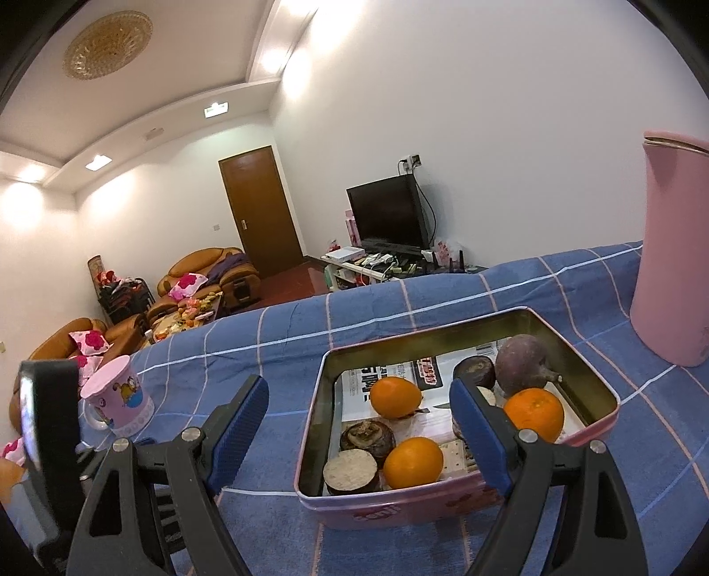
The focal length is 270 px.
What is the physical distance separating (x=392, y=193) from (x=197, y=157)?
354.4cm

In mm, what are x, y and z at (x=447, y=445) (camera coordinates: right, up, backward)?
(65, -102, -171)

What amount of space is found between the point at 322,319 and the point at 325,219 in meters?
3.00

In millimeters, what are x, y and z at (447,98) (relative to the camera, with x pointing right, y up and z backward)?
(453, 1038, -1024)

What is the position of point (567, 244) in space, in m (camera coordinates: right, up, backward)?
(0.857, 0.246, -0.848)

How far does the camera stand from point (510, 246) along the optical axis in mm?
1132

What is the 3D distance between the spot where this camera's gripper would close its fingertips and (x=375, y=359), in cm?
12.7

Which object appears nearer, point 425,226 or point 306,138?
point 425,226

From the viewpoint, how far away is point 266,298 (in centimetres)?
324.8

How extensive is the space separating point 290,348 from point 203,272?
11.881 ft

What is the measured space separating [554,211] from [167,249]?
4450 millimetres

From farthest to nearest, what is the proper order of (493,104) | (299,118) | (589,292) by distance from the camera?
(299,118)
(493,104)
(589,292)

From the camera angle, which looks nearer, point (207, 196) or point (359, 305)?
point (359, 305)

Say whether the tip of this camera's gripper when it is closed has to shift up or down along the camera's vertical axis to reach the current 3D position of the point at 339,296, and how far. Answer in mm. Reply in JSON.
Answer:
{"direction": "up", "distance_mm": 46}

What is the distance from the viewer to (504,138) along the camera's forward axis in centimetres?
89.3

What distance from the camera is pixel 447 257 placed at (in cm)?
136.6

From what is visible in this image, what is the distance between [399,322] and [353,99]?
210.8 cm

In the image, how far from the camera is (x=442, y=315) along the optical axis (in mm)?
272

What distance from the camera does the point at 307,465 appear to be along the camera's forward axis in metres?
0.14

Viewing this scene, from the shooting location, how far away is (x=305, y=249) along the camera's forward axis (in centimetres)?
436.9

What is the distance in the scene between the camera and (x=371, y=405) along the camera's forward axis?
0.23 m

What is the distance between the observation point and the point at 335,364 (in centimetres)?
25.2

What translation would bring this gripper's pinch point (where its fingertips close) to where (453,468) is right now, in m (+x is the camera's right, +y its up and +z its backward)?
(0.064, -0.074, -0.023)

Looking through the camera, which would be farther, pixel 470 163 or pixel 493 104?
pixel 470 163

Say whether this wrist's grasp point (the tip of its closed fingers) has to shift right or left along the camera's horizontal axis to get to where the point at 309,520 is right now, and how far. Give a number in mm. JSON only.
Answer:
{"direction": "left", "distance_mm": 34}

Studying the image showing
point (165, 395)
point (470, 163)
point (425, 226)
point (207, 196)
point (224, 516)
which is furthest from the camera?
point (207, 196)

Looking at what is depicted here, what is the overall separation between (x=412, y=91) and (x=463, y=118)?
406 millimetres
